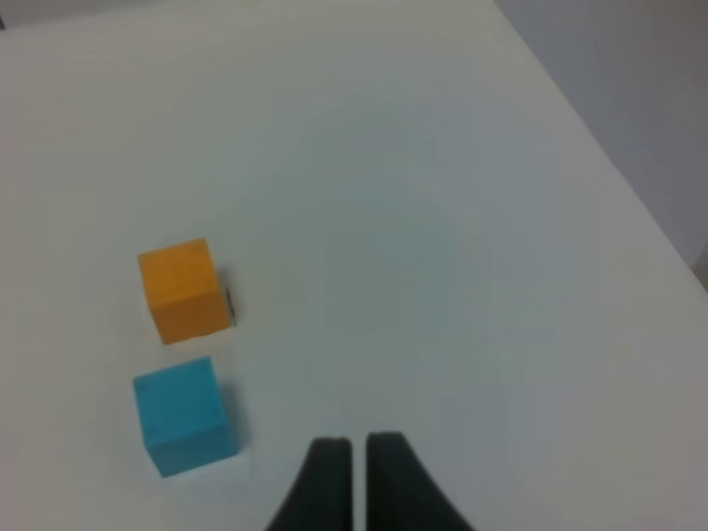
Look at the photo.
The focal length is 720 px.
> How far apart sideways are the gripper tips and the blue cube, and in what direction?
Left by 7.3 centimeters.
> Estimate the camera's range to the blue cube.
35.6 centimeters.
